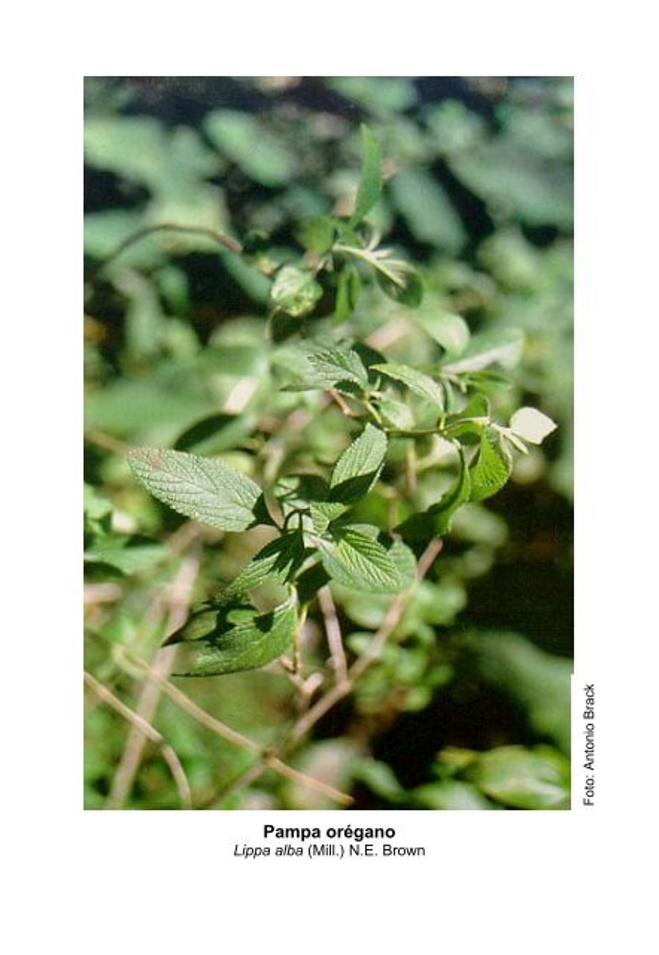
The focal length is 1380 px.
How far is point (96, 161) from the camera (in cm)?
53.2
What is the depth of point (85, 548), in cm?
47.0
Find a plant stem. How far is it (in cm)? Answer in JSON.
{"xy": [148, 734], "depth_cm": 51.8}
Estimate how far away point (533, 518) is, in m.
0.54
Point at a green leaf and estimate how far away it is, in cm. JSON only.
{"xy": [245, 582], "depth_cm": 38.7}
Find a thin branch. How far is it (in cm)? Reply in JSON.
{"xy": [151, 685], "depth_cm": 52.3}
